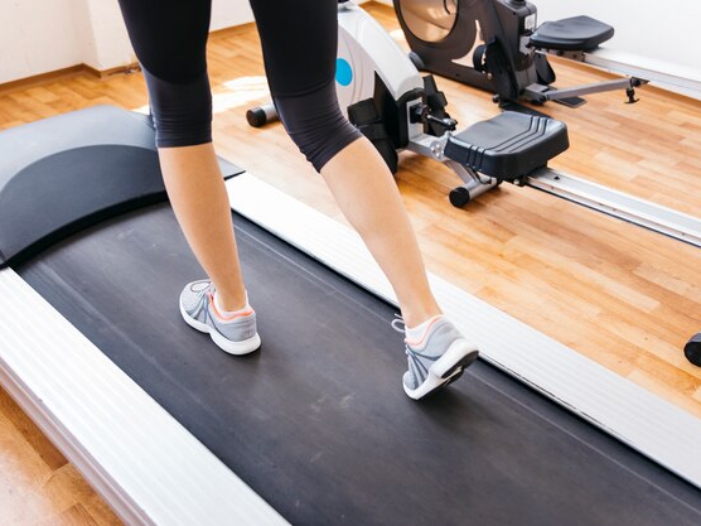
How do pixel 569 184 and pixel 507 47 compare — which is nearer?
pixel 569 184

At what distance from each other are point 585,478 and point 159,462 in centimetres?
67

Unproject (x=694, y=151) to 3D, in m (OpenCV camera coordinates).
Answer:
(1.16, -0.37, 2.47)

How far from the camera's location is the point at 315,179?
2.31 meters

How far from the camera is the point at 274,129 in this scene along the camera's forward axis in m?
2.65

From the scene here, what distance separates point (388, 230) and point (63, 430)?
65 centimetres

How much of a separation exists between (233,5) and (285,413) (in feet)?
9.23

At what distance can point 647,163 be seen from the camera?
94.4 inches

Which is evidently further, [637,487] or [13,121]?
[13,121]

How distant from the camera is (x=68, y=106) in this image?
287 cm

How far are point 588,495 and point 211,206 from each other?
2.44 ft

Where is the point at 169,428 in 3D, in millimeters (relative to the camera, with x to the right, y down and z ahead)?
(-301, 275, 1239)

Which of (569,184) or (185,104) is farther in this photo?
(569,184)

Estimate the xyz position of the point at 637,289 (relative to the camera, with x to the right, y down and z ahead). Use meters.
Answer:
(0.71, 0.07, 1.82)

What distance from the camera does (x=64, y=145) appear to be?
1990 millimetres

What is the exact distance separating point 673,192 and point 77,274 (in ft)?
5.59

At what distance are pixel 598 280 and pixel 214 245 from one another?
1.05 metres

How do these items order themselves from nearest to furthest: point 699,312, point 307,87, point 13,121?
point 307,87
point 699,312
point 13,121

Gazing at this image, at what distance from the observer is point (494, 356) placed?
4.64 feet

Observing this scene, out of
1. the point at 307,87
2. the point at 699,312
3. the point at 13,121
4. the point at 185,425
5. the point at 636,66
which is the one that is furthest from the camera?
the point at 13,121

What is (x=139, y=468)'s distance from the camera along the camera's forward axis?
1.16 metres

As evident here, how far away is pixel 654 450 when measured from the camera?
3.97 ft

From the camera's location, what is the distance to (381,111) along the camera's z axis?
2248 millimetres
